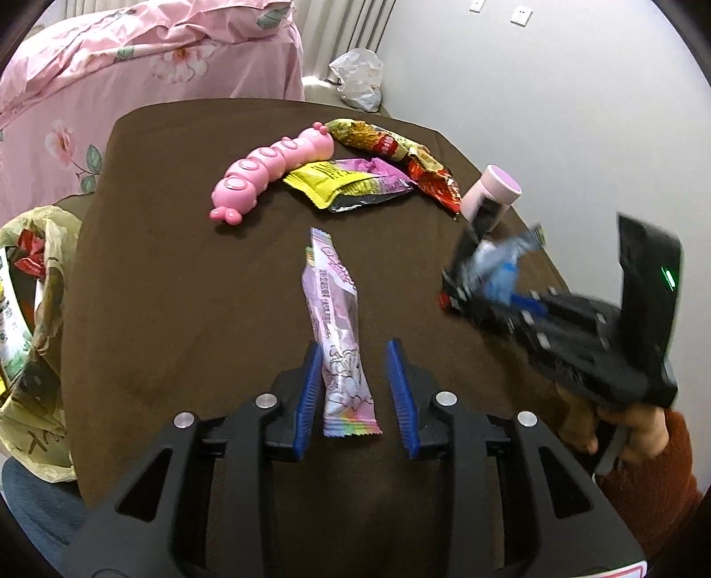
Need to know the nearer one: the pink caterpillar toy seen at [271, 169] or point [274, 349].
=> Point [274, 349].
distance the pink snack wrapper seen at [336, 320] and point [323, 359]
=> 2.0 centimetres.
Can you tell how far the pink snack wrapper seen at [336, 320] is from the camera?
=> 12.7 centimetres.
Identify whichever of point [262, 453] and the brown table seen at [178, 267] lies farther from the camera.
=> The brown table seen at [178, 267].
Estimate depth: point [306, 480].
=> 10.4 centimetres.
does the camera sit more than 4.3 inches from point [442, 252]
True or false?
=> True.
